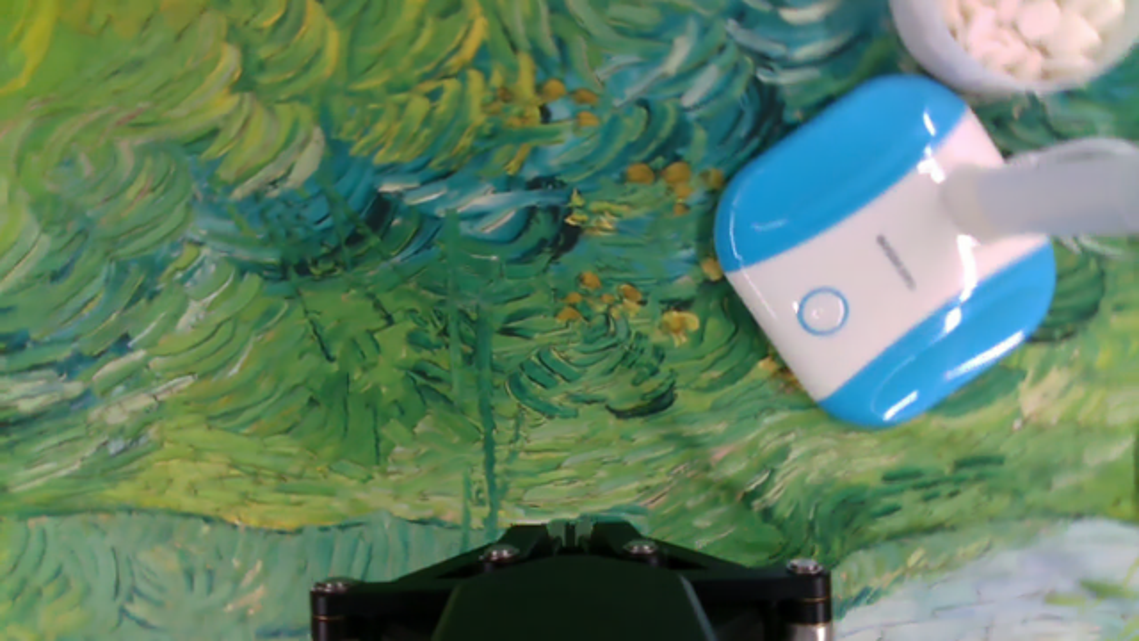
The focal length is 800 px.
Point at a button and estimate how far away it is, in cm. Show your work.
Location: (824, 303)
Edge pixels: (799, 311), (846, 311)
Size in the image = 846 - 799 = 47 px
Actual size ≈ 2.5 cm
Depth = focal length · actual size / size in the image = 800 · 2.5 / 47 = 42.6 cm
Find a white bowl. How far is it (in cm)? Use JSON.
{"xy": [938, 54], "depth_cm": 42.1}
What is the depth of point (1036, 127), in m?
0.460
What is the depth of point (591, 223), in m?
0.454
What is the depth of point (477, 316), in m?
0.456
